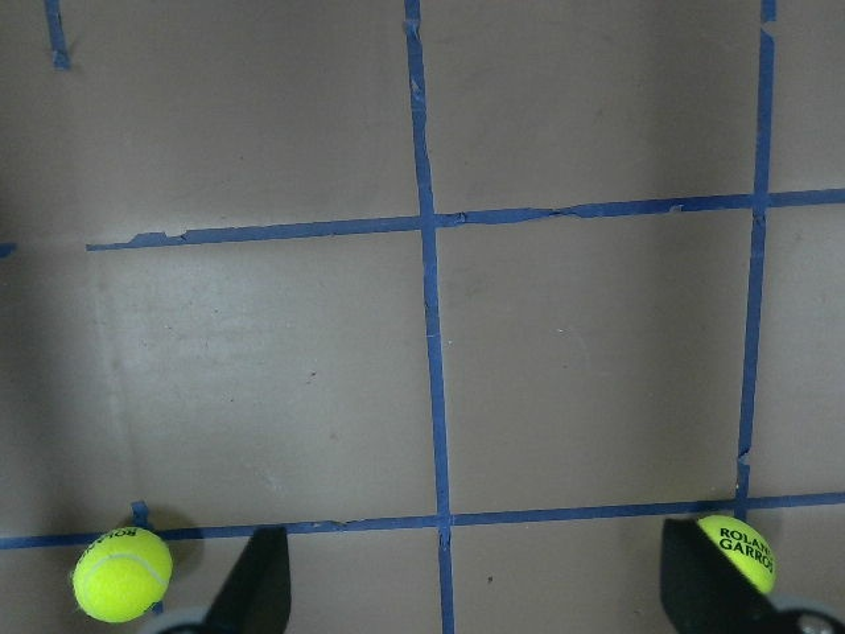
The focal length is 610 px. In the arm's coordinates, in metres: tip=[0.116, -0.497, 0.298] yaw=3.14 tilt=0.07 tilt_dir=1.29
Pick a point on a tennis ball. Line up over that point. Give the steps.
Tennis ball: pixel (122, 573)
Going straight down, the gripper lands at: (450, 329)
Offset right in the image ≈ -0.241 m
Offset up in the image ≈ -0.166 m
Image right, in the arm's axes = (cos(yaw), sin(yaw)) = (cos(3.14), sin(3.14)) = (-1.000, 0.002)
Image up, in the arm's axes = (-sin(yaw), cos(yaw)) = (-0.002, -1.000)
Move = offset right * image right + offset up * image up = -0.241 * (-1.000, 0.002) + (-0.166) * (-0.002, -1.000) = (0.241, 0.166) m
Goal = tip + move = (0.116, -0.497) + (0.241, 0.166) = (0.357, -0.331) m
Length of the move = sqrt(0.241^2 + 0.166^2) = 0.293 m
Lined up already (within 0.02 m)? 0.293 >= 0.02, so no
